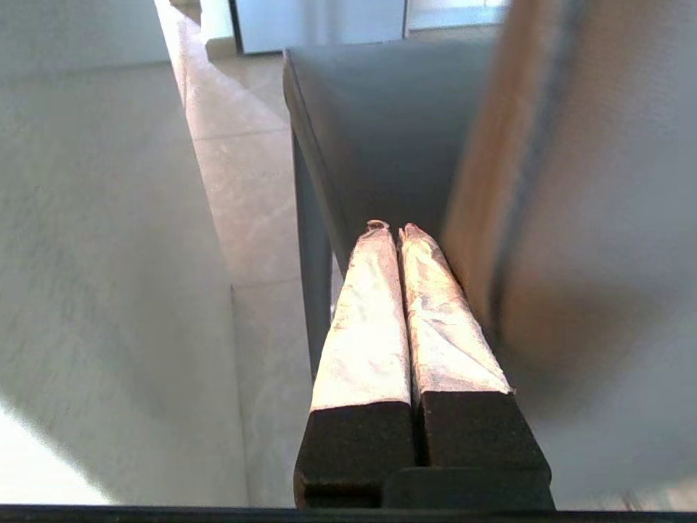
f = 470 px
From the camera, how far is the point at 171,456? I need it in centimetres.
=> 38.2 cm
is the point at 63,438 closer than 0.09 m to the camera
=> No
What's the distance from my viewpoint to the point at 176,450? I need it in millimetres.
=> 400 mm
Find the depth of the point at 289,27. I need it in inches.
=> 67.9 in
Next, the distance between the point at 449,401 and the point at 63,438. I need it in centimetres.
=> 20.3 cm
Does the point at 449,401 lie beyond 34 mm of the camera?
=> Yes
